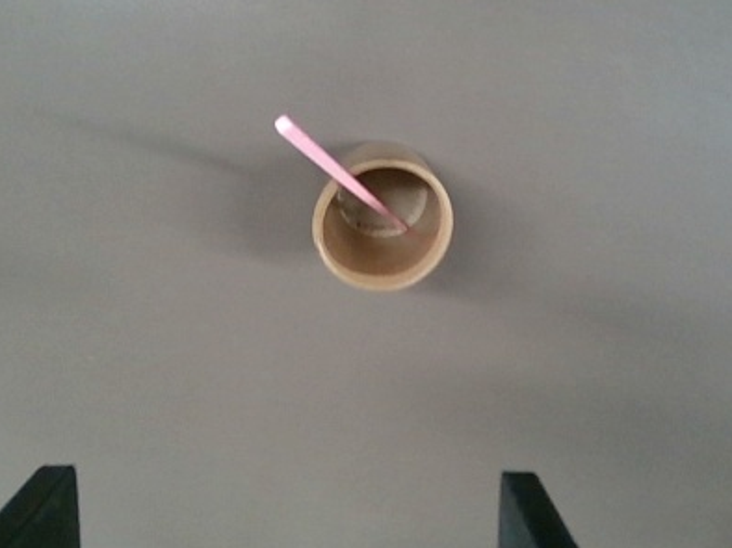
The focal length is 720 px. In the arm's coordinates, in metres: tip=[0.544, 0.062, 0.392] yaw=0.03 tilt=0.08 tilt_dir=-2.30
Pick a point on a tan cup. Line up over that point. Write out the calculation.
Tan cup: pixel (365, 249)
Going straight down, the gripper lands at: (348, 225)
Gap right in the image ≈ 0.012 m
Gap up in the image ≈ -0.014 m
Image right, in the arm's axes = (cos(yaw), sin(yaw)) = (cos(0.03), sin(0.03)) = (1.000, 0.030)
Image up, in the arm's axes = (-sin(yaw), cos(yaw)) = (-0.030, 1.000)
Move = gap right · image right + gap up · image up = 0.012 · (1.000, 0.030) + (-0.014) · (-0.030, 1.000) = (0.012, -0.014) m
Target = tip + move = (0.544, 0.062) + (0.012, -0.014) = (0.556, 0.048) m
Distance to move = √(0.012² + (-0.014)²) = 0.018 m
Already lined up (within 0.02 m)? 0.018 < 0.02, so yes
